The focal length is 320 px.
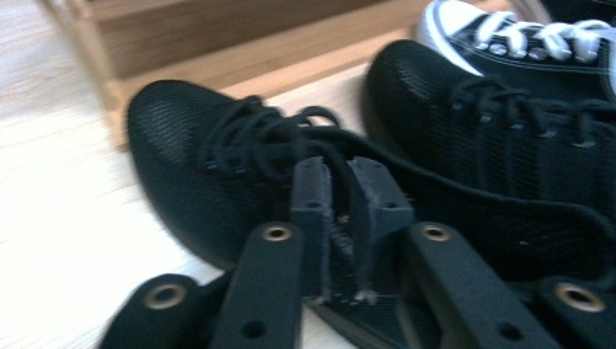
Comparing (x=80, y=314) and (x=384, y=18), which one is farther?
(x=384, y=18)

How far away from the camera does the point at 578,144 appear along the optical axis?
0.156 metres

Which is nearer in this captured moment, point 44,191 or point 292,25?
point 44,191

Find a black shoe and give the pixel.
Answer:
(217,167)

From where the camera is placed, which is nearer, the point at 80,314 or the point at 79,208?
the point at 80,314

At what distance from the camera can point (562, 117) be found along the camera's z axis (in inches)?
6.52

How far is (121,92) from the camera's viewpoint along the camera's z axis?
26.7 cm

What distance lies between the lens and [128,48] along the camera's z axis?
0.303 m

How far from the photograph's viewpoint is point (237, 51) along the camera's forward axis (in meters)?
0.312

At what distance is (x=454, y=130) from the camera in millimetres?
201

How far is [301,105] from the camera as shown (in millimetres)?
287

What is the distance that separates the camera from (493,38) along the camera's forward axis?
28.2 centimetres

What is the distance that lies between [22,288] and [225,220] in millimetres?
137

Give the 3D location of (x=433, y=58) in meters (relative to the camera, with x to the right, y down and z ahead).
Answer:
(0.098, -0.091, 0.245)

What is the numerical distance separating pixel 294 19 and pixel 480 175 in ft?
0.855

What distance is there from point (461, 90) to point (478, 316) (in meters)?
0.183

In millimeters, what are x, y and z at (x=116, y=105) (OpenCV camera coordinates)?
(-155, -56, 254)

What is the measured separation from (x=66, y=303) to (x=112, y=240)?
4.3 centimetres
